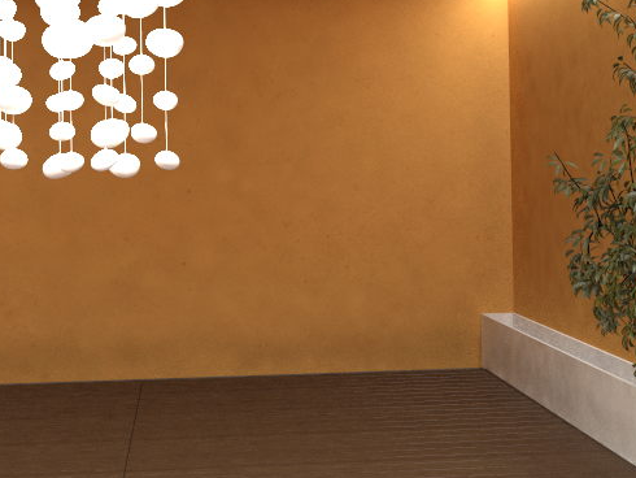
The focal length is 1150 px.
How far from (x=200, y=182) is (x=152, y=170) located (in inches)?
14.1

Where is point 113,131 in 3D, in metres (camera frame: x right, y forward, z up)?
(-0.64, 3.60, 0.34)

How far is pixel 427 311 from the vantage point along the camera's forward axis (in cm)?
861

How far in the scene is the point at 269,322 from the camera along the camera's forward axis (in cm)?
848

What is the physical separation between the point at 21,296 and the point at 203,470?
9.89ft

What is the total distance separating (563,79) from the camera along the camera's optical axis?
7.36m

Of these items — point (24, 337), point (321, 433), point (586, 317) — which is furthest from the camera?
point (24, 337)

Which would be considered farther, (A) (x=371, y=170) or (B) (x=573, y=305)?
(A) (x=371, y=170)

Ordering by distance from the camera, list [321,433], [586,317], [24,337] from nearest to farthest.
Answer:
[321,433] → [586,317] → [24,337]

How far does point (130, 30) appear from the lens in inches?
324

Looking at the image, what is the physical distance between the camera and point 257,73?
27.4 feet

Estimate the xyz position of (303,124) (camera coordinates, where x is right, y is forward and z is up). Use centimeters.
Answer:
(-11, 843, 85)

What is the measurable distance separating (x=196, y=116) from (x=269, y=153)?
0.60 m

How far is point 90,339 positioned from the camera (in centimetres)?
833

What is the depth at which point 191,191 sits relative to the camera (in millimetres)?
8356

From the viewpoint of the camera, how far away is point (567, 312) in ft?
24.5

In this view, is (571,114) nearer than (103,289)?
Yes

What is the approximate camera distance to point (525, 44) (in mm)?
8166

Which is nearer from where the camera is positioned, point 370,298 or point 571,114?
point 571,114

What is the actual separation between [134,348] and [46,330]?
0.64 meters

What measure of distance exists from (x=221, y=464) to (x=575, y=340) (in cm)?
256

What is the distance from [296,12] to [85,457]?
3.77 metres

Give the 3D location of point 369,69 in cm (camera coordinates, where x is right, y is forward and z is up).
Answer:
(38, 846, 125)
